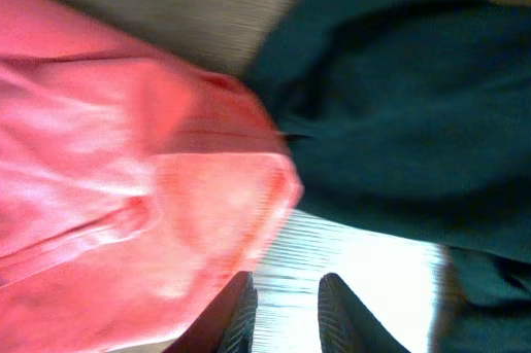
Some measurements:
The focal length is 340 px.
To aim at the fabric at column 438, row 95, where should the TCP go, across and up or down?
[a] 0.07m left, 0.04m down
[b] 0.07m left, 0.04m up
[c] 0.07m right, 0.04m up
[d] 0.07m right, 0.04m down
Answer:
c
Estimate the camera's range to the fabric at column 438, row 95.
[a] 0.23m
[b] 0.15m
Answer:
b
